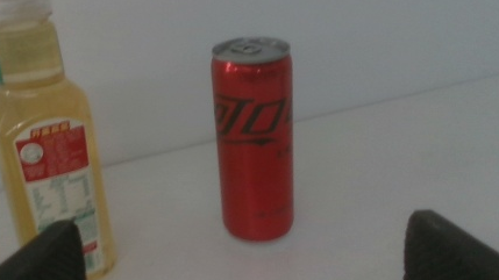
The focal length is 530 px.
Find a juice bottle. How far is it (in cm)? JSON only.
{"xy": [43, 133], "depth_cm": 31.8}
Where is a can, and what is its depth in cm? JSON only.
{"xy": [252, 138], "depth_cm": 35.8}
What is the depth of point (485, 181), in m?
0.476
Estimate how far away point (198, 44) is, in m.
0.539
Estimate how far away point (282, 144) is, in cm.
36.7
